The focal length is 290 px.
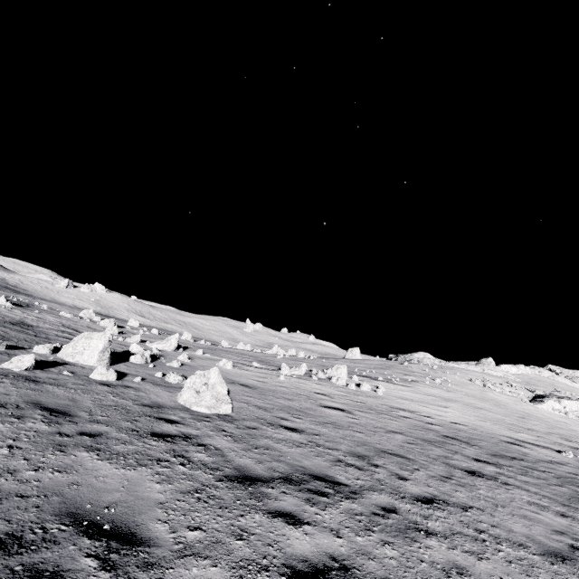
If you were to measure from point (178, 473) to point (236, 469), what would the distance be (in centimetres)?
113

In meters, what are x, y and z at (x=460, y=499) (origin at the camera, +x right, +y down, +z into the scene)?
(3.96, 4.88, 6.71)

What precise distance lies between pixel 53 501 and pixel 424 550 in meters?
5.17

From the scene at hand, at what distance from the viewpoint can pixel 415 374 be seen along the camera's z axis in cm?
3722

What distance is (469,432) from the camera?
50.3 ft

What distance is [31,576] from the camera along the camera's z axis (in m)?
2.50

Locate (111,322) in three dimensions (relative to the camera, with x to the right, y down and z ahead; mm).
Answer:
(-17453, 3242, 28422)

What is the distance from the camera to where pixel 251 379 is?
55.5 ft

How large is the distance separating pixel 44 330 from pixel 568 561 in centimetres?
2252

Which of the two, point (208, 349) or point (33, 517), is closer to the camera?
point (33, 517)

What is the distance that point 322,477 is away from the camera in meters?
6.15

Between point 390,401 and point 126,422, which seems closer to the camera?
point 126,422

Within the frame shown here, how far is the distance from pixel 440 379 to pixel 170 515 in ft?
133

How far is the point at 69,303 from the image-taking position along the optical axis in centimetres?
5881

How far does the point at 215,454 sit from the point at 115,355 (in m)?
11.4

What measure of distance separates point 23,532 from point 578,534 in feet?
33.4

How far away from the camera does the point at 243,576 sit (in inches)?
121

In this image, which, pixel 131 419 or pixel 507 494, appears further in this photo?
pixel 507 494

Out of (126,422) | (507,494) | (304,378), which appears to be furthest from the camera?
(304,378)

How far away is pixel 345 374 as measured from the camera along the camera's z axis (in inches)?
990

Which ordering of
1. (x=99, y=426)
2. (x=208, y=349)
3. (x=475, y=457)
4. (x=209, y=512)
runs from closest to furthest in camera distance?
1. (x=209, y=512)
2. (x=99, y=426)
3. (x=475, y=457)
4. (x=208, y=349)

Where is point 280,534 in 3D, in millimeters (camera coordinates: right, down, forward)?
(-129, 3325, 3934)

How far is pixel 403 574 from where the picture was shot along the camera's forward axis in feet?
12.3
